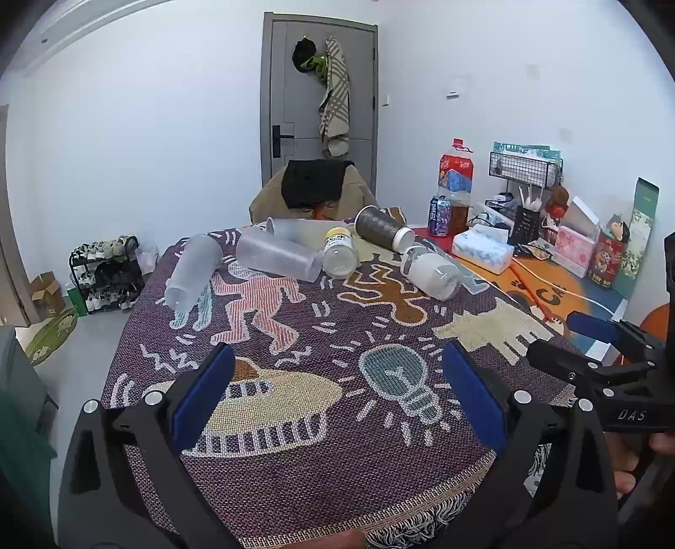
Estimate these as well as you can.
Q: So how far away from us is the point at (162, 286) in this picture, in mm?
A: 418 mm or so.
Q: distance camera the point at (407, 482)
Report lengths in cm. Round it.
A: It's roughly 17 cm from the lens.
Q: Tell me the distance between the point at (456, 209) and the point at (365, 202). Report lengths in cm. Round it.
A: approx 43 cm
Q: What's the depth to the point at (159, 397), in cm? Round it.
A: 6 cm or so.
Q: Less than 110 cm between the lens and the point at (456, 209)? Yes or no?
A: Yes
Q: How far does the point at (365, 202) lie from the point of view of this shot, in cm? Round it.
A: It's roughly 106 cm from the lens.
